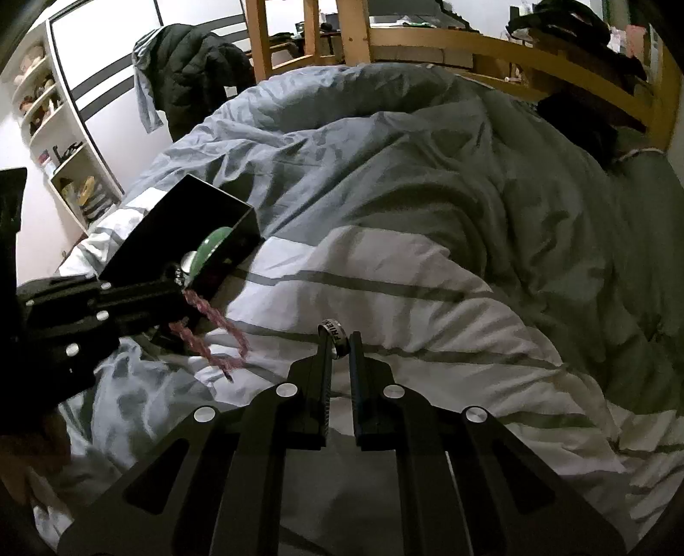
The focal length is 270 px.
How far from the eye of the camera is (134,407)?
173mm

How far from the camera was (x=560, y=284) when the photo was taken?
0.20 meters

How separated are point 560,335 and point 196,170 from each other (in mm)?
470

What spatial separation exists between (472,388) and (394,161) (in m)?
0.25

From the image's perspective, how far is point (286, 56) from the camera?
60.32 inches

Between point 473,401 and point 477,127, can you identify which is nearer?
point 473,401

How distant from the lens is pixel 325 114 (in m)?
0.41

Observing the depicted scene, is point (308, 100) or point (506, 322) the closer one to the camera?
point (506, 322)

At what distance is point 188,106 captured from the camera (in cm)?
98.2

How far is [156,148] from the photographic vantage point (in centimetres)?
155.1

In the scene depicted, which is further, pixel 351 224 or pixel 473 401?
pixel 351 224

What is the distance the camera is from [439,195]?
239 mm

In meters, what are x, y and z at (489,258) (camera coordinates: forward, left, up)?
(0.230, -0.144, 0.019)

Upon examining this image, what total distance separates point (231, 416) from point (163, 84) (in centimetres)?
160.9

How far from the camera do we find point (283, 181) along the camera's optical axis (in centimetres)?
31.5

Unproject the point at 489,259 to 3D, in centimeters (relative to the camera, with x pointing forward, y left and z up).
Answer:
(23.0, -14.4, 1.7)

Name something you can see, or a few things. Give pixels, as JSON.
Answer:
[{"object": "ring", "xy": [340, 331]}]

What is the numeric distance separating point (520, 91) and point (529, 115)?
0.39 metres
